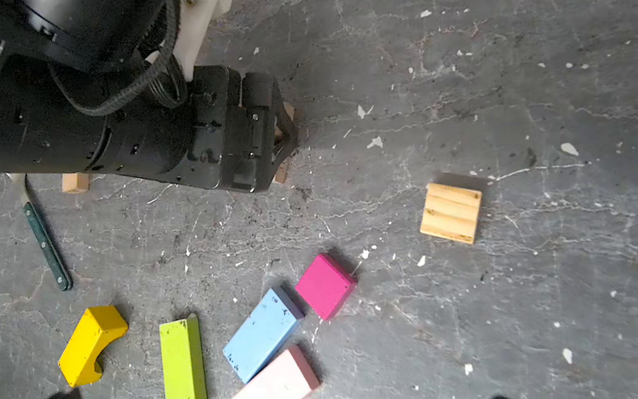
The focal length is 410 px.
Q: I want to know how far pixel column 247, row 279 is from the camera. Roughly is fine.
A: 32 cm.
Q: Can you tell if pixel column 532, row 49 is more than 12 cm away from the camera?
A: Yes.
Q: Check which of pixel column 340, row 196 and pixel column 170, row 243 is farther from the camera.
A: Pixel column 170, row 243.
